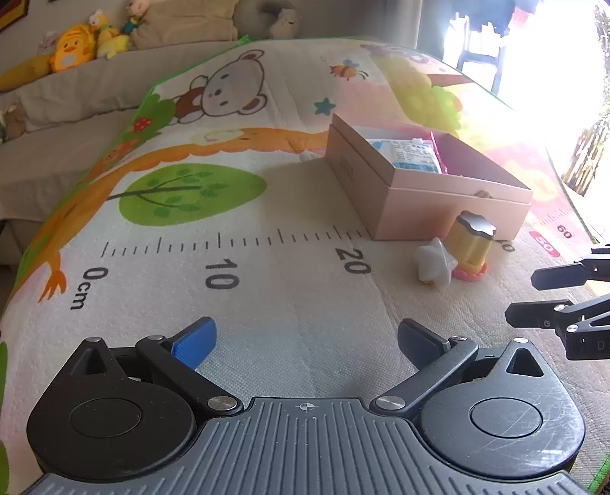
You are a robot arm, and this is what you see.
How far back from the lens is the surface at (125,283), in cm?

17.0 centimeters.

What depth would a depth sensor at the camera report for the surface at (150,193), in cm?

27.1 centimeters.

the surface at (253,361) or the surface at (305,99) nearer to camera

The surface at (253,361).

